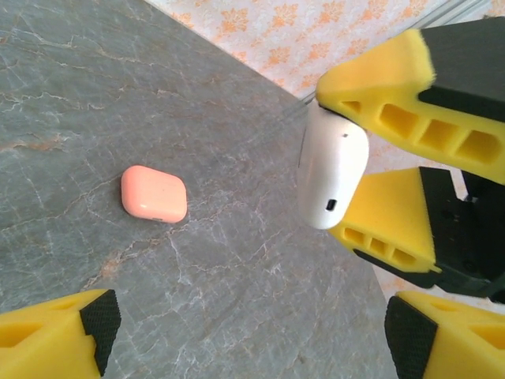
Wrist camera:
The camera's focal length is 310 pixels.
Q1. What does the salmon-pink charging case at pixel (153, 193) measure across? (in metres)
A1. 0.057 m

